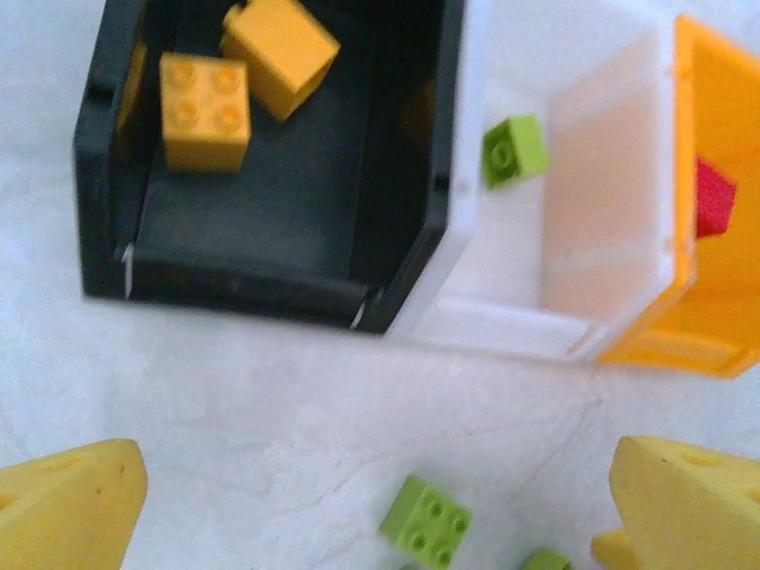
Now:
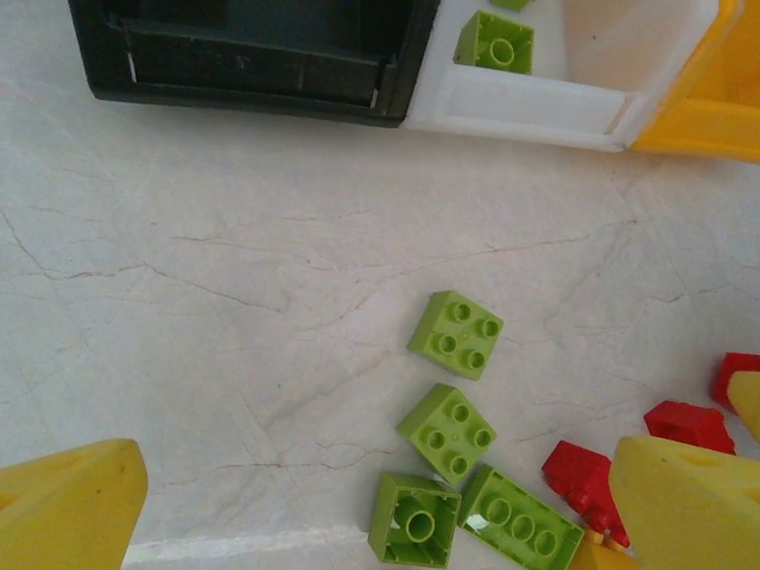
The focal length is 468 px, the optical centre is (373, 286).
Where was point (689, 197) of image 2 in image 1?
[649, 378]
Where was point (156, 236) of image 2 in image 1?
[148, 418]
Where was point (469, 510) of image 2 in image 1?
out of view
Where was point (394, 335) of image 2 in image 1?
[368, 517]
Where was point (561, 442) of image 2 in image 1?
out of view
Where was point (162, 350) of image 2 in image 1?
[138, 536]
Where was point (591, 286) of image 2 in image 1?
[556, 466]
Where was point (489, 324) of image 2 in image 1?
[459, 523]
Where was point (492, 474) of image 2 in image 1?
out of view
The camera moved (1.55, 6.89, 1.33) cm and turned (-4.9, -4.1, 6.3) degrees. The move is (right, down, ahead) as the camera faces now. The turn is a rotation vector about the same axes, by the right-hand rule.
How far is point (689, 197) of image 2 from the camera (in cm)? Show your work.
Same point in image 1: (649, 378)
Lens distortion: small
Without the rotation = (649, 378) rotated by (4.9, 4.1, -6.3) degrees = (700, 307)
Parallax in y = 307 - 197 = 110 px
Pixels from centre = 307 - 286 = 21 px
Depth = (focal length * move down - pixels from centre * move ahead) / parallax = (468 * 6.89 - 21 * 1.33) / 110 = (3224.52 - 27.93) / 110 = 3196.59 / 110 = 29.1 cm
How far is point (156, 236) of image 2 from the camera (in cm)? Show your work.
Same point in image 1: (148, 418)
Lens distortion: small
Without the rotation = (148, 418) rotated by (4.9, 4.1, -6.3) degrees = (205, 393)
Parallax in y = 393 - 236 = 157 px
Pixels from centre = 393 - 286 = 107 px
Depth = (focal length * move down - pixels from centre * move ahead) / parallax = (468 * 6.89 - 107 * 1.33) / 157 = (3224.52 - 142.31) / 157 = 3082.21 / 157 = 19.6 cm
